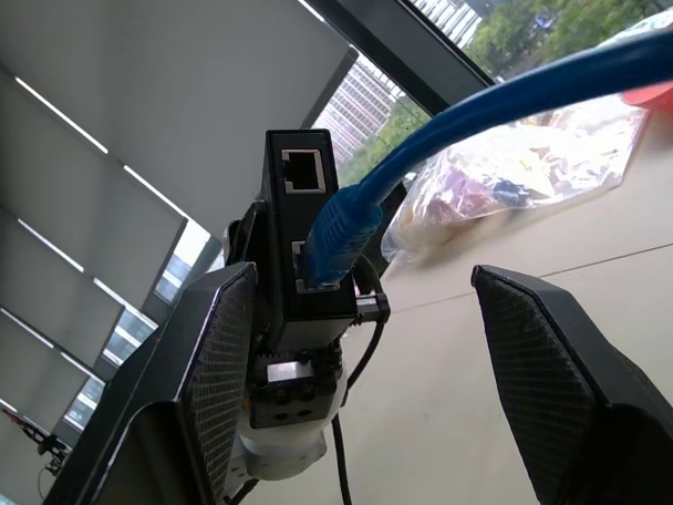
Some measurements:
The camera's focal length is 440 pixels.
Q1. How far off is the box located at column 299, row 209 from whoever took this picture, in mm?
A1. 134 millimeters

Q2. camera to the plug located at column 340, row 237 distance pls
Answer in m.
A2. 0.097 meters

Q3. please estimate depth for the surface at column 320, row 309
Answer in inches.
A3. 5.0 inches

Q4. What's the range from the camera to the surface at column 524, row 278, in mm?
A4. 87 millimeters

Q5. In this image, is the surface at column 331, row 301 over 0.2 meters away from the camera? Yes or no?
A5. no

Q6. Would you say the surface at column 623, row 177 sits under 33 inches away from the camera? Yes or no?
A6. yes

